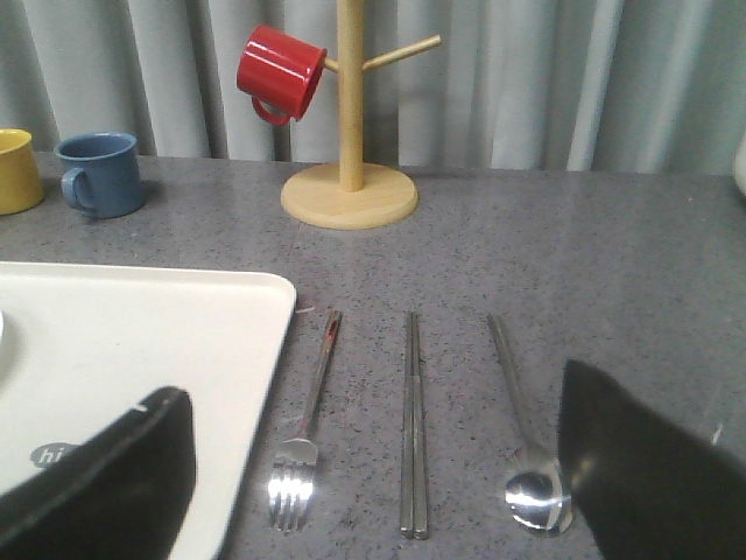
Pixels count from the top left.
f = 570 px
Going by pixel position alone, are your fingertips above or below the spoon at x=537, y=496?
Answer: Above
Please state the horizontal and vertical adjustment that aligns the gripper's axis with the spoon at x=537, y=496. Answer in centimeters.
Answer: right by 8.8; down by 15.8
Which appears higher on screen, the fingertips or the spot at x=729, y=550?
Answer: The fingertips
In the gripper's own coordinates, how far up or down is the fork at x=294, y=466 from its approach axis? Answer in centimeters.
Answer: down by 15.4
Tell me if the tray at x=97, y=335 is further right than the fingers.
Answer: No
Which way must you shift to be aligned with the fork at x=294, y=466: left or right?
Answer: left
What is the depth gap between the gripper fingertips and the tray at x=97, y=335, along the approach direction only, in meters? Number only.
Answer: 0.283
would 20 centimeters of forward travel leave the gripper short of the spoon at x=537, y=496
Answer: No
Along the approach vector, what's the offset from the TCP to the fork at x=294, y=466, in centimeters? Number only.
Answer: 17.3
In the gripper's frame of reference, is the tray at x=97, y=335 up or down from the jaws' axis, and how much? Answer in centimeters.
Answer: down by 12.7
